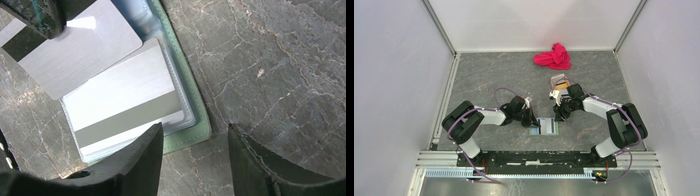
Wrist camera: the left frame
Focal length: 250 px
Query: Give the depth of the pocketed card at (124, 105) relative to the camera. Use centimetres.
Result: Somewhere near 16.3 cm.
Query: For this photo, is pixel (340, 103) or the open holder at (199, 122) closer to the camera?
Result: Pixel (340, 103) is the nearer one.
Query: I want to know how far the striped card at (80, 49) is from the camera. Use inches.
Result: Roughly 6.4 in from the viewpoint.
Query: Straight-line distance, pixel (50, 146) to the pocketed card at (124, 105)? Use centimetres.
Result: roughly 9.3 cm
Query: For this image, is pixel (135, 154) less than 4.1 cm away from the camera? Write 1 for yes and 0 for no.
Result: 0
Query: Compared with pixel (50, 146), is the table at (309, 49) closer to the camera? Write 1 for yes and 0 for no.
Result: 1
